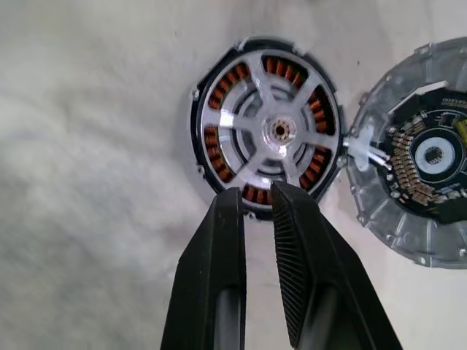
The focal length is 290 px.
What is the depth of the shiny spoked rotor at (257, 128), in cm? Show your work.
Actual span ~ 7.5 cm
Endpoints: (196, 153), (335, 98)
Span in pixels = sqrt((335 - 196)**2 + (153 - 98)**2) = 149 px
Depth = focal length * actual span / span in pixels = 290 * 7.5 / 149 = 14.6 cm
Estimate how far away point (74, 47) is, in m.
0.13
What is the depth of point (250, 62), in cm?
14.4
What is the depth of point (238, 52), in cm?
14.6
